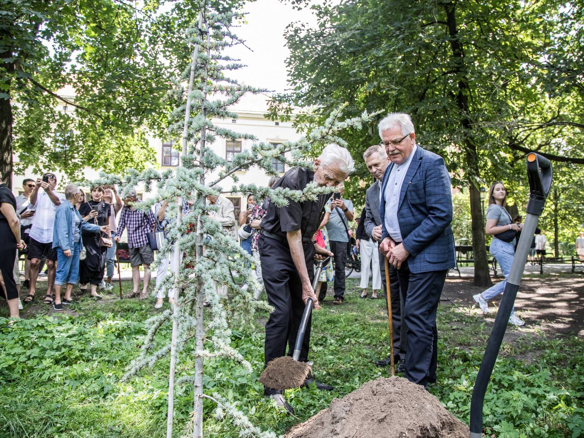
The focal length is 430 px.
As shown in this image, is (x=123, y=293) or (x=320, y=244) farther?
(x=123, y=293)

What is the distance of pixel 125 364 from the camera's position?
4117 mm

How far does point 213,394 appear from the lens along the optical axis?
3.15 meters

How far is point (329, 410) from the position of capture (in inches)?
98.5

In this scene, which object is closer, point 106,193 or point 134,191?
point 134,191

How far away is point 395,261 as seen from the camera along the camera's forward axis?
352cm

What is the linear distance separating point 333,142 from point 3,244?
527 cm

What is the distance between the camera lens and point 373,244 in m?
9.30

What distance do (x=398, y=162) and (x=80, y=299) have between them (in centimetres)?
684

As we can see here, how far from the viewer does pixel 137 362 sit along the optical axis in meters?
1.96

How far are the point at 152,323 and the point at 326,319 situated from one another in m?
4.62

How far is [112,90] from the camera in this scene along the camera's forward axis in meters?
10.4

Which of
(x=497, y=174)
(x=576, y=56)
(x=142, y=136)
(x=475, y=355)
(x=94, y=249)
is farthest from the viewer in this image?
(x=142, y=136)

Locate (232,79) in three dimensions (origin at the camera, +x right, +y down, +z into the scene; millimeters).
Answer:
(-307, -717, 2217)

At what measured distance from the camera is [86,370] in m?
3.83

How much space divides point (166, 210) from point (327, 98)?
31.1ft

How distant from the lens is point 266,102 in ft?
41.0

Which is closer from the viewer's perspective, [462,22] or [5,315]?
[5,315]

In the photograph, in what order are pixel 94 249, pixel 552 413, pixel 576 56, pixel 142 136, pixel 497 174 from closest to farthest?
pixel 552 413
pixel 576 56
pixel 94 249
pixel 497 174
pixel 142 136

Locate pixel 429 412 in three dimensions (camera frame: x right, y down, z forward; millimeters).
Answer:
(713, 1002, 2211)

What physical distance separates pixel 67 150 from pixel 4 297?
1050 centimetres

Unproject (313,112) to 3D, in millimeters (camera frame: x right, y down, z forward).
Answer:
(586, -2874, 11610)

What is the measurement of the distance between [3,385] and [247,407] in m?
2.02
